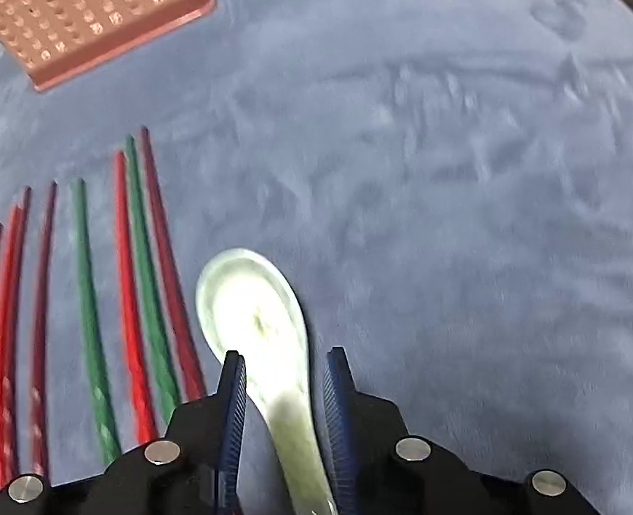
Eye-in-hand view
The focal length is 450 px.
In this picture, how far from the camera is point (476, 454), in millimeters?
136mm
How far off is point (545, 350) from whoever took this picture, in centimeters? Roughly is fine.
15cm
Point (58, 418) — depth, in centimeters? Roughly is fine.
18cm
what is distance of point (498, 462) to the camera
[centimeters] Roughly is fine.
13cm
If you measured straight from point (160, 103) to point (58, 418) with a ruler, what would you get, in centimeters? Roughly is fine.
20cm
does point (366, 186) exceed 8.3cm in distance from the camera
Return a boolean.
true
